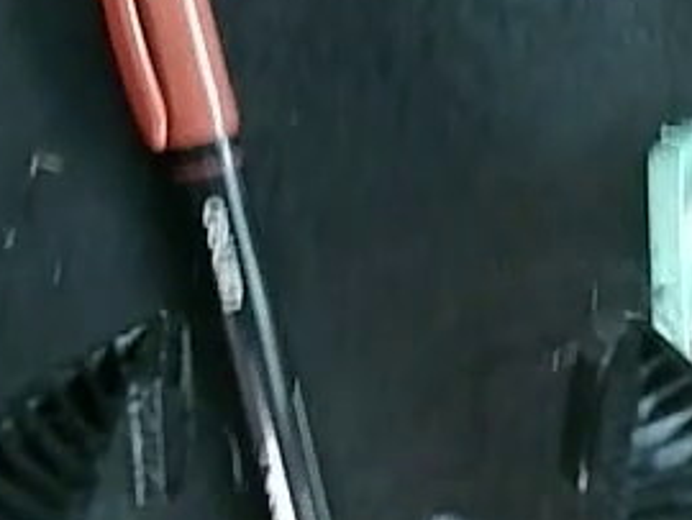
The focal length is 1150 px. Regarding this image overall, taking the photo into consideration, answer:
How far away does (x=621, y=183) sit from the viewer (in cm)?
21.2

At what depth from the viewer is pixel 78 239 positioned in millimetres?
165

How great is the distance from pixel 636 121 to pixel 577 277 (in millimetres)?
31

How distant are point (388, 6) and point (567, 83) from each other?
0.038m

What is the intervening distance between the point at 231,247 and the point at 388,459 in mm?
50

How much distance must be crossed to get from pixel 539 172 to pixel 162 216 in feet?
0.228

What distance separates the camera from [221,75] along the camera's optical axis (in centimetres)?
16.2

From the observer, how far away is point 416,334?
194mm

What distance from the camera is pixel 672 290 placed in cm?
21.2

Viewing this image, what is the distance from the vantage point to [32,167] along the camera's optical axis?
0.529 feet

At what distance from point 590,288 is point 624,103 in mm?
34

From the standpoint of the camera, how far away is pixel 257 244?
169 millimetres

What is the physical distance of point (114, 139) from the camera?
0.167 metres

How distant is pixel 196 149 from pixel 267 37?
1.02 inches

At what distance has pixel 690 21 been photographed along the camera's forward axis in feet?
0.712

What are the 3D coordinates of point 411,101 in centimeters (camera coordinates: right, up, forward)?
(1.1, 2.6, 19.0)

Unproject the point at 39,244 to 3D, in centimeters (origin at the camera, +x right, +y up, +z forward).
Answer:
(-4.4, 0.2, 16.3)

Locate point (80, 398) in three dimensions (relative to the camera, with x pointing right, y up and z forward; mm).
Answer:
(-27, -14, 118)
